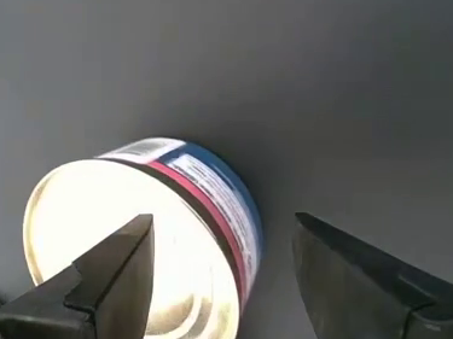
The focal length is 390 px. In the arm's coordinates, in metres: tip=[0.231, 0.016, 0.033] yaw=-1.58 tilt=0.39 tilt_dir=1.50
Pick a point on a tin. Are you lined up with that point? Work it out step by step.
Tin: pixel (161, 176)
Going straight down, the gripper lands at: (229, 218)
Error right in the image ≈ -0.020 m
Error up in the image ≈ 0.013 m
Image right, in the arm's axes = (cos(yaw), sin(yaw)) = (cos(-1.58), sin(-1.58)) = (-0.009, -1.000)
Image up, in the arm's axes = (-sin(yaw), cos(yaw)) = (1.000, -0.009)
Move = error right × image right + error up × image up = -0.020 × (-0.009, -1.000) + 0.013 × (1.000, -0.009) = (0.013, 0.020) m
Goal = tip + move = (0.231, 0.016) + (0.013, 0.020) = (0.244, 0.036) m
Length of the move = √(0.013² + 0.020²) = 0.024 m
Lined up (within 0.02 m)? 0.024 ≥ 0.02, so no
